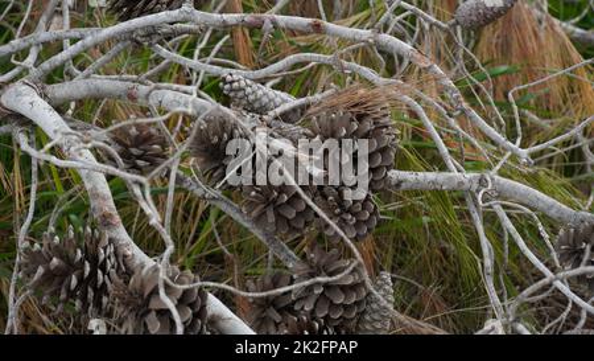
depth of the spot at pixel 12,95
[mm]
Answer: About 1213 millimetres from the camera.
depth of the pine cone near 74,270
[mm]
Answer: About 1089 millimetres from the camera.
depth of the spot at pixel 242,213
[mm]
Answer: About 1176 millimetres from the camera.
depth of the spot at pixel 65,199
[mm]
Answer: About 1338 millimetres from the camera.
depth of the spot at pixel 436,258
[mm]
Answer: About 1435 millimetres from the camera.
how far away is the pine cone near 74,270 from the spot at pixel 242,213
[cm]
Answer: Close to 16.5 centimetres.
